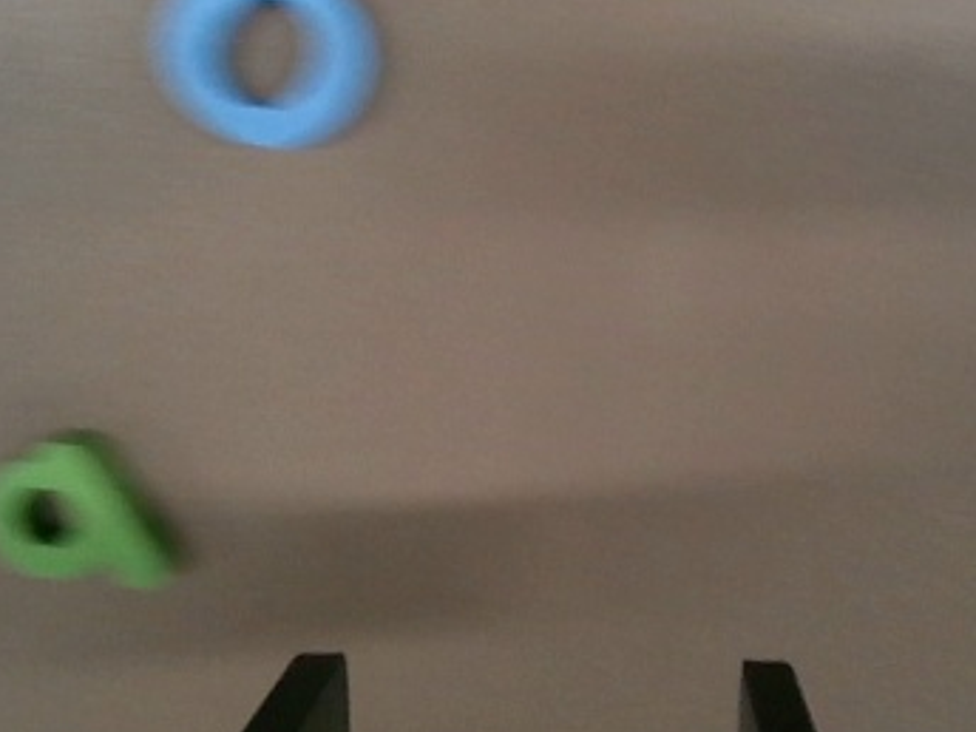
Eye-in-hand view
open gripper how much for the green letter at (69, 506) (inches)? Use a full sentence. Measured across, the green letter at (69, 506) comes to 1.1 in.
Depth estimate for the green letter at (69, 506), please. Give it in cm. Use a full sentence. The estimated depth of the green letter at (69, 506) from the camera is 20.9 cm.
